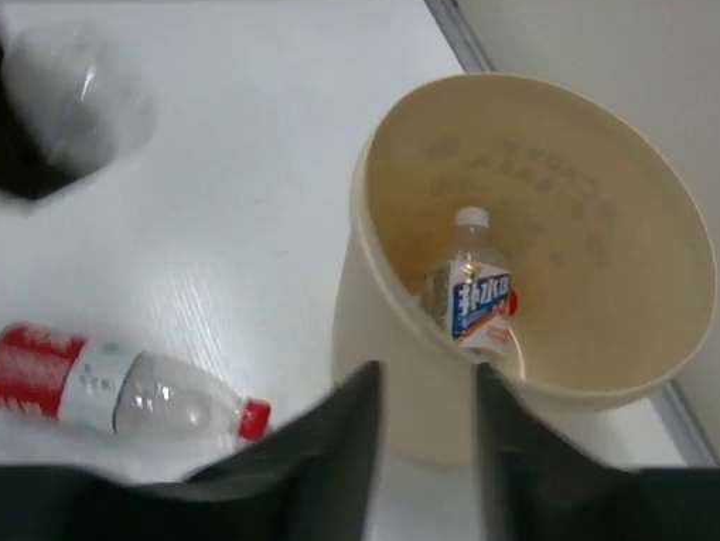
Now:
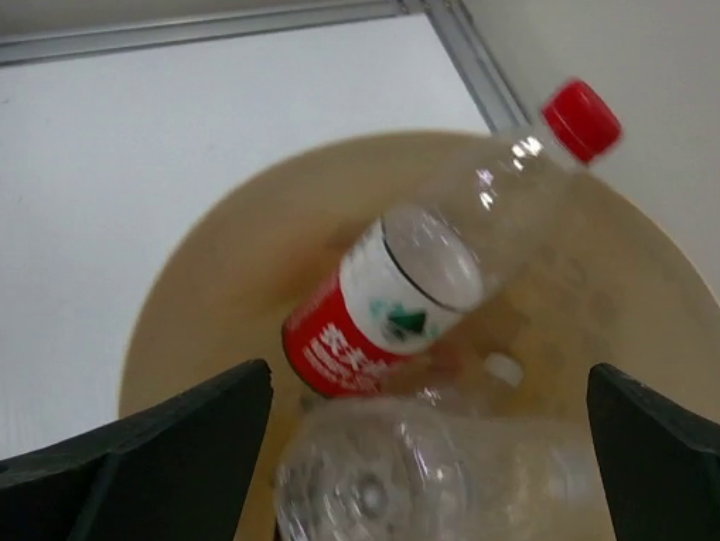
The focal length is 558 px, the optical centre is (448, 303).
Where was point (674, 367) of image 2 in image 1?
[655, 247]
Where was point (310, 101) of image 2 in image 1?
[330, 59]
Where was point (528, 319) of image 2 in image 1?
[540, 230]
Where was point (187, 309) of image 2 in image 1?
[367, 179]
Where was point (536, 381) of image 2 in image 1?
[539, 280]
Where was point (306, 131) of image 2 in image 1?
[329, 84]
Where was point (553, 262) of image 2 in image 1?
[571, 183]
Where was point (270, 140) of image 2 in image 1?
[300, 89]
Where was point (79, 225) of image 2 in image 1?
[141, 145]
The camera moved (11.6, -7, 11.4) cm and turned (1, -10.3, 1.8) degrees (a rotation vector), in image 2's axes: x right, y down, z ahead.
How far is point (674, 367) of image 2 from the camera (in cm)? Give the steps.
In image 1: (655, 247)
Lens distortion: small
Without the rotation = (655, 247) rotated by (-1, 10.3, -1.8) degrees = (776, 244)
Parallax in y = 244 - 367 = -123 px
Pixels from centre = 244 - 303 = -59 px
Depth = (focal length · move down - pixels from centre · move ahead) / parallax = (558 · (-7) - (-59) · 11.4) / (-123) = (-3906 - (-672.6)) / (-123) = -3233.4 / (-123) = 26.3 cm
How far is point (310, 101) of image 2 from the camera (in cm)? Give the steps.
In image 1: (330, 59)
Lens distortion: small
Without the rotation = (330, 59) rotated by (-1, 10.3, -1.8) degrees = (425, 78)
Parallax in x = 425 - 310 = 115 px
Pixels from centre = 425 - 448 = -23 px
Depth = (focal length · move right - pixels from centre · move ahead) / parallax = (558 · 11.6 - (-23) · 11.4) / 115 = (6472.8 - (-262.2)) / 115 = 6735 / 115 = 58.6 cm
